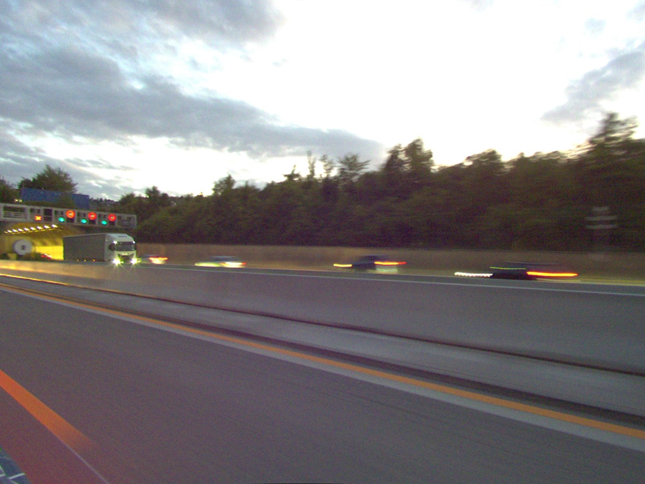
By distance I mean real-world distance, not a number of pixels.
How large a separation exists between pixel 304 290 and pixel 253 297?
1.40 meters

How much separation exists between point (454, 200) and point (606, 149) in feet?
44.3

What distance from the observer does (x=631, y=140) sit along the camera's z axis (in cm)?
3557

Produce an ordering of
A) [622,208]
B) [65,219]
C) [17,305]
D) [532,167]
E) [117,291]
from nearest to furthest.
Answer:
[17,305] < [117,291] < [622,208] < [532,167] < [65,219]

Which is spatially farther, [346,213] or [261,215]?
[261,215]

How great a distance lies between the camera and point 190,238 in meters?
62.9

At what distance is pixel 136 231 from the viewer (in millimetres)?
72977

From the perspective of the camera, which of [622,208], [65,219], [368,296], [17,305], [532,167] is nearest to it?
[368,296]

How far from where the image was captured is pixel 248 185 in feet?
226

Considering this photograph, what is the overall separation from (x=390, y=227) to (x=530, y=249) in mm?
12702

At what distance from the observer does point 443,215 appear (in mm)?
39435

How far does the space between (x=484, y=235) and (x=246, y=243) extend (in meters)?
30.8

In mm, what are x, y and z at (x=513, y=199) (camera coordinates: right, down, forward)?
(16618, -3657, 35950)

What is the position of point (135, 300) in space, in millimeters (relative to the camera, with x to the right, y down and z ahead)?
(-5103, 1546, 10716)

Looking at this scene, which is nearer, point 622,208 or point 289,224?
point 622,208

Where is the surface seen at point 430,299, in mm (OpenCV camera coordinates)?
(1589, 827, 6027)

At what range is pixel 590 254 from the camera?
27968mm

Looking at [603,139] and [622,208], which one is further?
[603,139]

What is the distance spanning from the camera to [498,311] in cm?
541

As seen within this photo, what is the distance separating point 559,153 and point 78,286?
41.5 metres

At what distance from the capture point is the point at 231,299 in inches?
345

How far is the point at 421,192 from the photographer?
147 feet

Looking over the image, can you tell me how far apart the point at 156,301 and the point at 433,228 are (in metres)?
32.8
